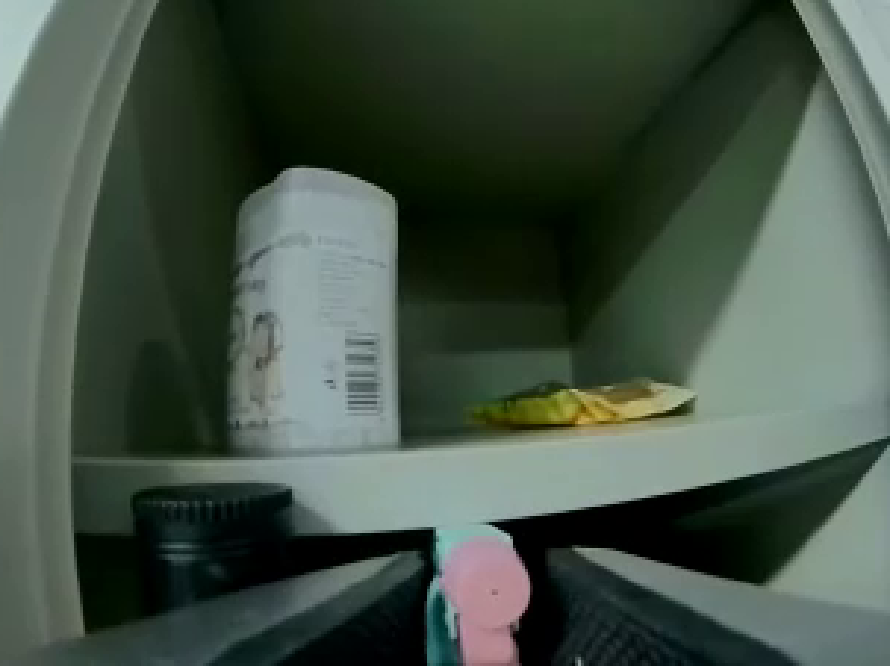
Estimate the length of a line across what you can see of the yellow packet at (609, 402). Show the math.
Actual span ≈ 16.7 cm
Edge pixels: (472, 413), (692, 397)
Apparent span = √((692 - 472)² + (413 - 397)²) = 221 px
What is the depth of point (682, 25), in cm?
23.0
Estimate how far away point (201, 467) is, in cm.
9.3
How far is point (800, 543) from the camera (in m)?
0.208
